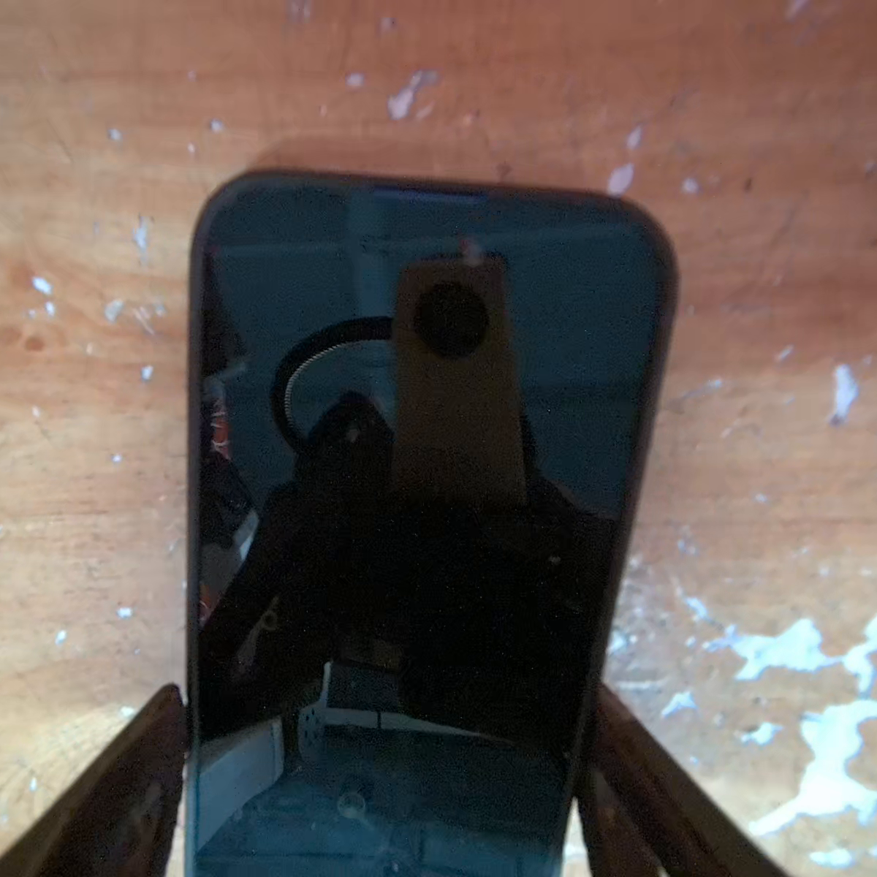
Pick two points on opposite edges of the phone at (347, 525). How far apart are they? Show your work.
Actual span ≈ 7.7 cm
Opposite edges: (189, 523), (628, 530)
Span in pixels = sqrt((628 - 189)^2 + (530 - 523)^2) = 439 px
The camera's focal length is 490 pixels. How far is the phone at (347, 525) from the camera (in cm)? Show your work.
Depth = focal length * actual span / span in pixels = 490 * 7.7 / 439 = 8.6 cm
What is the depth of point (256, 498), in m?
0.09
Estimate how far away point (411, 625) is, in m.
0.09
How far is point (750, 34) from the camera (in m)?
0.07
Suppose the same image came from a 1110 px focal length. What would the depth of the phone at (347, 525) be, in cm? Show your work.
Depth = focal length * actual span / span in pixels = 1110 * 7.7 / 439 = 19.5 cm
